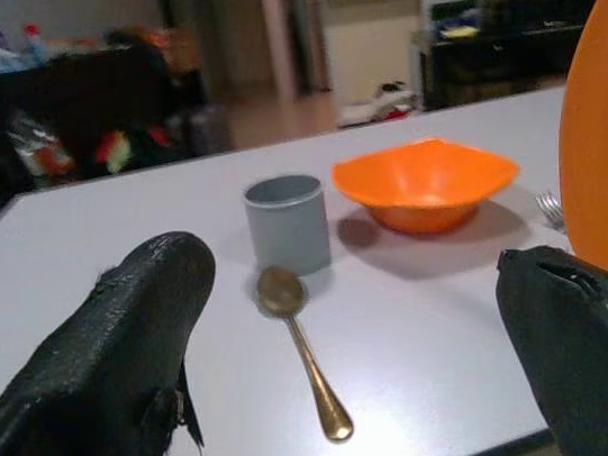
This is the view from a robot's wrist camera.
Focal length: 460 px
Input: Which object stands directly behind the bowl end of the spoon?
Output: The grey cup
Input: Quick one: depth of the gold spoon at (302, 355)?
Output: Depth: 0.347 metres.
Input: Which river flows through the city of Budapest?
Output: The Danube
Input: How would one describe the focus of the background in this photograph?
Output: Blurred and out of focus
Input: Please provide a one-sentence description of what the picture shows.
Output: Black gripper fingers frame a white table on which a grey cup, an orange bowl, a gold-coloured spoon and a partly hidden fork are placed, with a blurred room behind.
